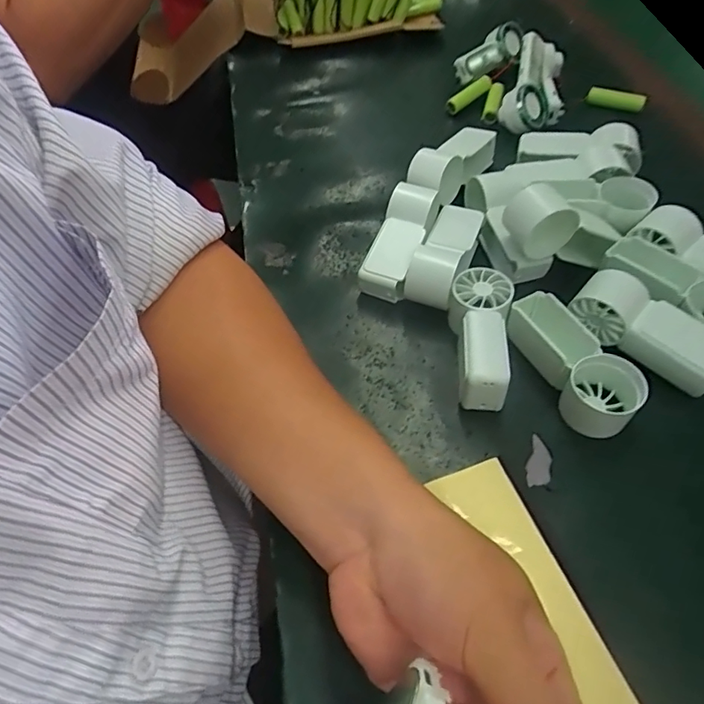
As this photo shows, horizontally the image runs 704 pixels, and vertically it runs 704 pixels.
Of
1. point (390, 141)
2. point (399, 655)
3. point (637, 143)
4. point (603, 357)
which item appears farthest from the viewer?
point (390, 141)

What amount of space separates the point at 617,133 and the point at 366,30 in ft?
1.13

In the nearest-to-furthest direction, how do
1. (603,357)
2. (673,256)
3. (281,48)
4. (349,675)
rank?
(349,675) < (603,357) < (673,256) < (281,48)

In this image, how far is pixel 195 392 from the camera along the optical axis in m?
0.27

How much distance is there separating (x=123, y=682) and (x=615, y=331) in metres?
0.32

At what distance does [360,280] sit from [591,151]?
227 millimetres

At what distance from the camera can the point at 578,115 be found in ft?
1.61

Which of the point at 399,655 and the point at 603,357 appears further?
the point at 603,357

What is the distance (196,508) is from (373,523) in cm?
11.3

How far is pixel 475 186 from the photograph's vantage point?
39.7 centimetres

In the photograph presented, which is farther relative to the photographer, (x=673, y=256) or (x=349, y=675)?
(x=673, y=256)

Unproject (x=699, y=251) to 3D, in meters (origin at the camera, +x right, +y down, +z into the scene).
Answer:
(0.241, -0.070, 0.361)

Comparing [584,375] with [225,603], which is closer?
[225,603]

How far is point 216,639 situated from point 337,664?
0.195 feet

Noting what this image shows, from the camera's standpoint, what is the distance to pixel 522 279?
1.218 ft

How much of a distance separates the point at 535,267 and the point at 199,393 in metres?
0.24

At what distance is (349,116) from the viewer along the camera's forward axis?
0.55m

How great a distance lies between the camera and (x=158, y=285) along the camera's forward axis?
276 millimetres

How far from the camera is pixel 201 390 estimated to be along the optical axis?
272mm

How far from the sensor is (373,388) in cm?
33.8

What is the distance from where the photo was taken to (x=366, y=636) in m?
0.22

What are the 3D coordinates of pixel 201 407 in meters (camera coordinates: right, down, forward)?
(-0.079, 0.029, 0.272)

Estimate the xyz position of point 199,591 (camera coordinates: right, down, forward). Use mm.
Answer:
(-73, 115, 252)
